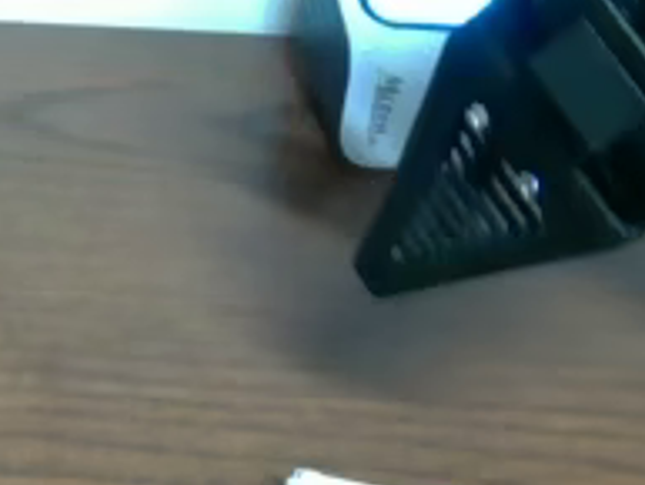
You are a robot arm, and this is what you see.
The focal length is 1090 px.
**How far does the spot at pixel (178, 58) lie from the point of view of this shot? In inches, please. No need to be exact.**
23 in

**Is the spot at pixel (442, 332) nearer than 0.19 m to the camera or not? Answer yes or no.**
no

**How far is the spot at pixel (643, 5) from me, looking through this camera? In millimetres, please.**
278 mm

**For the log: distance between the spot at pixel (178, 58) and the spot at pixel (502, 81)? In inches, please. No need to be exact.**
13 in

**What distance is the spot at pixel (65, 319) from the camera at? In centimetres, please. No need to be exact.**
40 cm

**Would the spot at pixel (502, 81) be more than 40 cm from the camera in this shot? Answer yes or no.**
no

